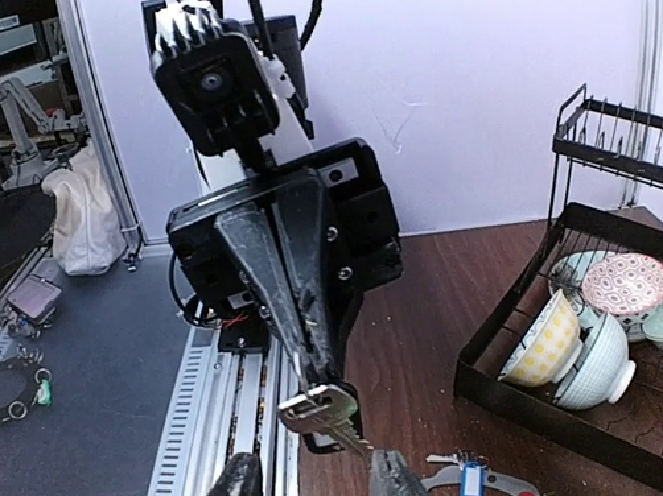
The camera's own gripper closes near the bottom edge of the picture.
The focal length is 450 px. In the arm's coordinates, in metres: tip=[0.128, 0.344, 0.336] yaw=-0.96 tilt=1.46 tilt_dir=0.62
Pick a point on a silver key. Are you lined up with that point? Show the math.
Silver key: at (324, 409)
Going straight down, the gripper lands: below the picture
Offset right in the picture: about 0.001 m
Offset up in the picture: about 0.028 m
Picture right, in the arm's axes = (cos(yaw), sin(yaw)) = (cos(-0.96), sin(-0.96)) = (0.574, -0.819)
Picture up, in the arm's axes = (-sin(yaw), cos(yaw)) = (0.819, 0.574)
Move = offset right * picture right + offset up * picture up = 0.001 * (0.574, -0.819) + 0.028 * (0.819, 0.574) = (0.024, 0.015) m
Goal = tip + move = (0.128, 0.344) + (0.024, 0.015) = (0.152, 0.359) m
Length of the move = sqrt(0.024^2 + 0.015^2) = 0.028 m
Lined up (within 0.02 m)? 0.028 >= 0.02, so no
